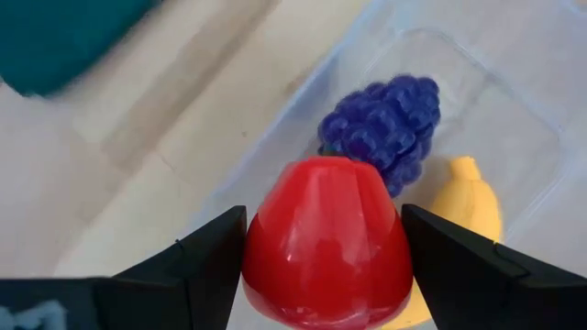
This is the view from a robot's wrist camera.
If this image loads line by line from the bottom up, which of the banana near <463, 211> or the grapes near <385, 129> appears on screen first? the banana
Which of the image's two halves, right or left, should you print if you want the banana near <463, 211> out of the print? left
